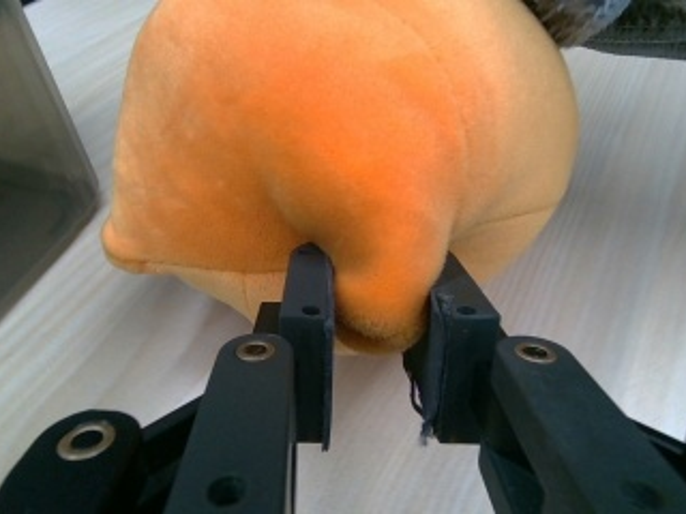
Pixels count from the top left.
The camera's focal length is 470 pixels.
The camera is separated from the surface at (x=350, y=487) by 0.136 metres.
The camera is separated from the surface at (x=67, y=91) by 0.288 metres.
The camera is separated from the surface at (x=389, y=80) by 0.082 metres.
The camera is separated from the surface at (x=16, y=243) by 0.178 metres.
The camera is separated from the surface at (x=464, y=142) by 0.101 metres.
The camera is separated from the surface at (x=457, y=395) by 0.077 metres.
